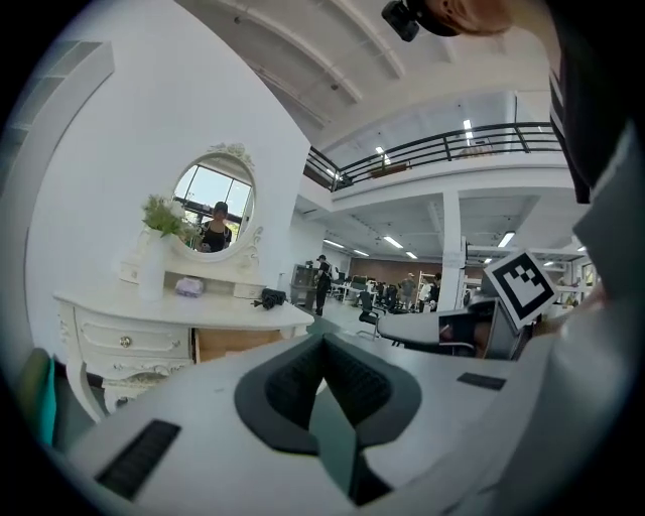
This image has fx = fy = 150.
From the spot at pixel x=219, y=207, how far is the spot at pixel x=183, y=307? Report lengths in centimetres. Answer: About 57.3 centimetres
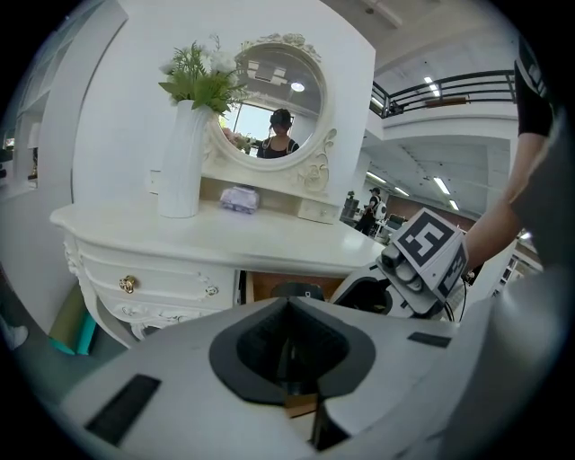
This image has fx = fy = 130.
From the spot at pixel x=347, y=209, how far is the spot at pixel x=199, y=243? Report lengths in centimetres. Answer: About 448.1 centimetres
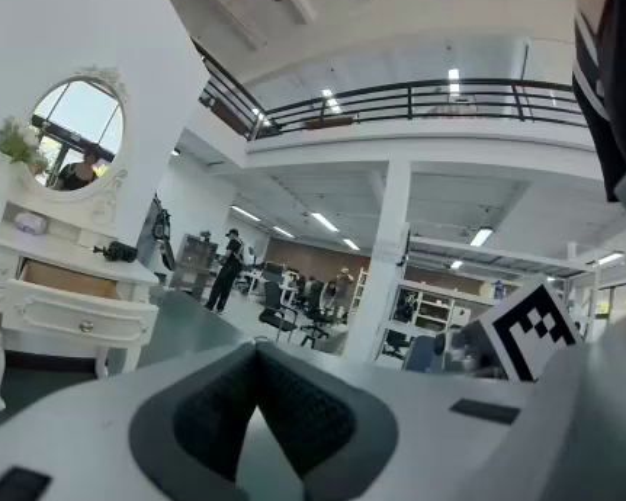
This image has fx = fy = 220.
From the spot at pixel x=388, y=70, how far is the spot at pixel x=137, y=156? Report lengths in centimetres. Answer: About 484.0 centimetres
